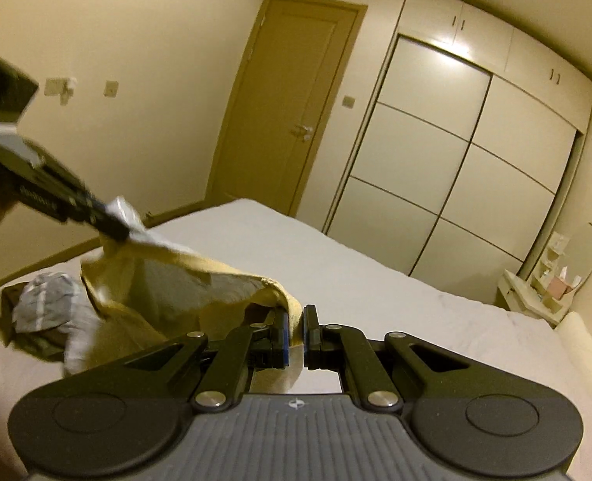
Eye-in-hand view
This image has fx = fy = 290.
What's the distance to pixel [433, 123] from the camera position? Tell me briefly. 5.9ft or so.
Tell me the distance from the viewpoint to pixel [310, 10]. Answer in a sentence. The depth is 6.1ft.
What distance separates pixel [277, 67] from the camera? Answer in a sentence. I'd say 6.9ft.
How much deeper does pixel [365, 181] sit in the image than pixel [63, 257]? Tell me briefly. About 2.1ft.
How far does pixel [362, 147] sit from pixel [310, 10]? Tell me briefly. Estimated: 4.2ft.
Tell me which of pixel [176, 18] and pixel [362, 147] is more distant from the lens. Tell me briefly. Farther: pixel [362, 147]
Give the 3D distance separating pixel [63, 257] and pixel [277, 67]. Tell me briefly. About 7.1ft.
